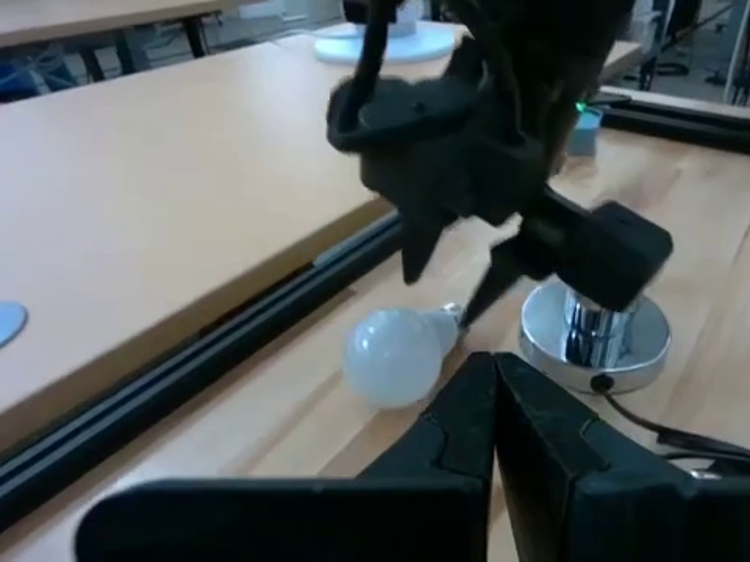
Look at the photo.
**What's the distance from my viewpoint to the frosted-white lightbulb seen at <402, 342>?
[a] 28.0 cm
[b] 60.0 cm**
a

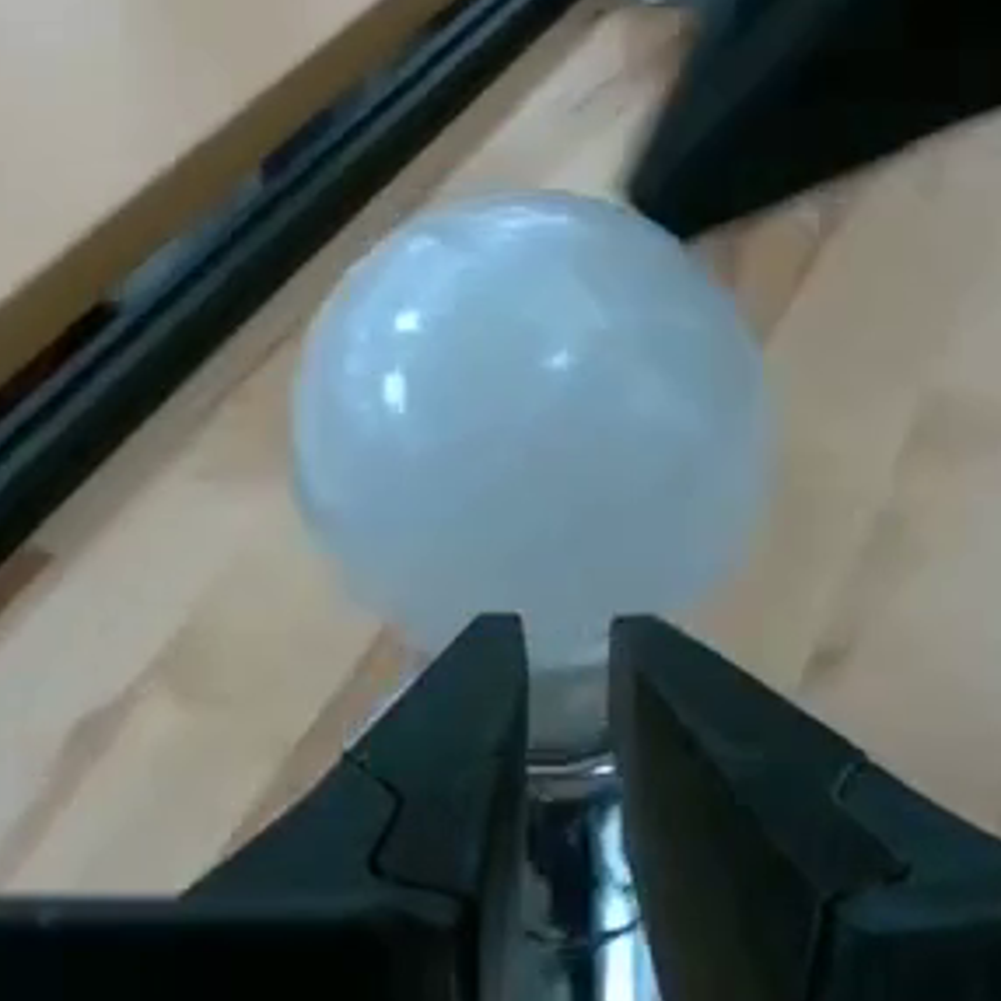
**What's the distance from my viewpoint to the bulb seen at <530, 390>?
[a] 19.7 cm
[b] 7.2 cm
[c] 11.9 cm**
c

